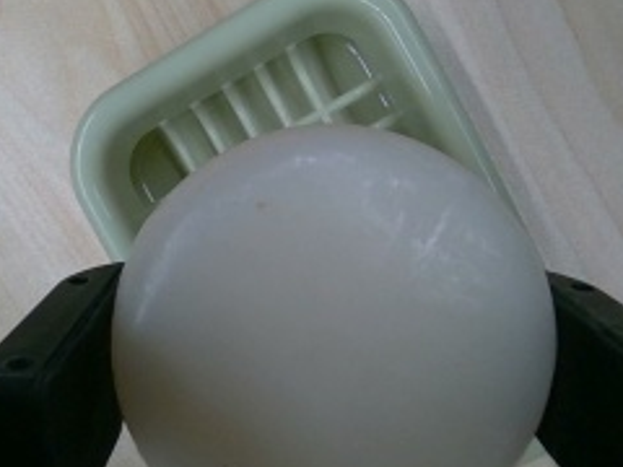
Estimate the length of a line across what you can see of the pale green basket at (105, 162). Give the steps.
True span ≈ 8.1 cm
Edge pixels: (79, 131), (450, 85)
Apparent span = √((450 - 79)² + (131 - 85)²) = 374 px
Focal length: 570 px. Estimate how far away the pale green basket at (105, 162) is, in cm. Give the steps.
Depth = focal length · true span / apparent span = 570 · 8.1 / 374 = 12.3 cm
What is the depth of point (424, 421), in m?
0.077
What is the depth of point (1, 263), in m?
0.163
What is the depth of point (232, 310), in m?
0.076
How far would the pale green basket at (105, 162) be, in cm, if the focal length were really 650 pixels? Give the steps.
Depth = focal length · true span / apparent span = 650 · 8.1 / 374 = 14.1 cm
